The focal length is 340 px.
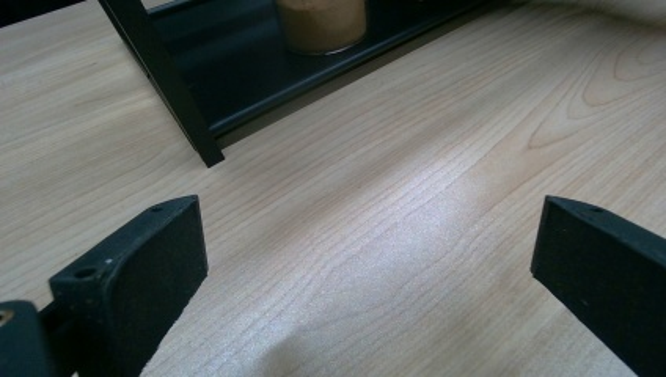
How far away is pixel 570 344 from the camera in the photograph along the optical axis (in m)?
0.109

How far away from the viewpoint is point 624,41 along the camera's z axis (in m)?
0.227

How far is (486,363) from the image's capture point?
0.108 metres

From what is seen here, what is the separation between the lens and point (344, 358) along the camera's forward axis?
115 millimetres

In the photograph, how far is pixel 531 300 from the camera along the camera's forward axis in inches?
4.71
